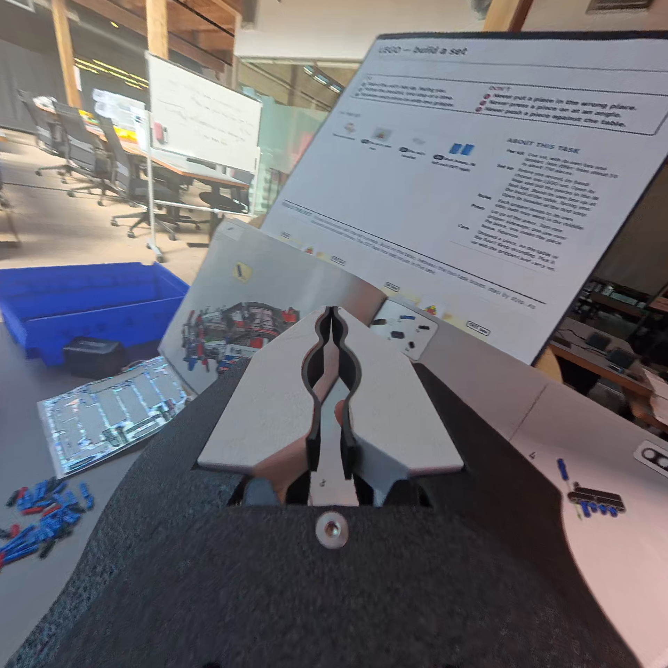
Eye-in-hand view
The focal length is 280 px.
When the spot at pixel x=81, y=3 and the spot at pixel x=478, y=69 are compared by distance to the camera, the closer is the spot at pixel x=478, y=69.
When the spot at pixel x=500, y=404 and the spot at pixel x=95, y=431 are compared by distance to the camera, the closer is the spot at pixel x=500, y=404.
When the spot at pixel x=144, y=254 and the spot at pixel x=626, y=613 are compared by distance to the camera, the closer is the spot at pixel x=626, y=613.
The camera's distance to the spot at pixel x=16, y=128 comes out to 4624 millimeters.
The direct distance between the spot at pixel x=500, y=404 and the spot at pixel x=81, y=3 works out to 8113 millimeters.
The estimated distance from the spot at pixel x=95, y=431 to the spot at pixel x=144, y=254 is 2836 millimeters.
